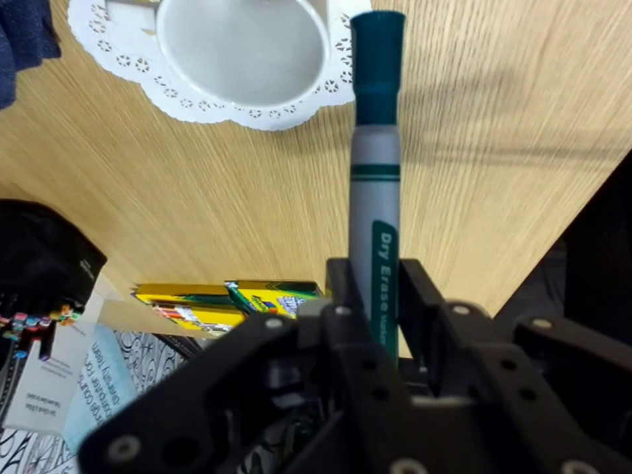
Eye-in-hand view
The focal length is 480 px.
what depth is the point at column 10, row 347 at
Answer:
71.9 cm
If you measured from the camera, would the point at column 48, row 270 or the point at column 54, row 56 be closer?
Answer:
The point at column 54, row 56
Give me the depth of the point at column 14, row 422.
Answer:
71.7 cm
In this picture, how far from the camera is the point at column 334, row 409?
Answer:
10.0 cm
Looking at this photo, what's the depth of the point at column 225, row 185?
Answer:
55.6 cm
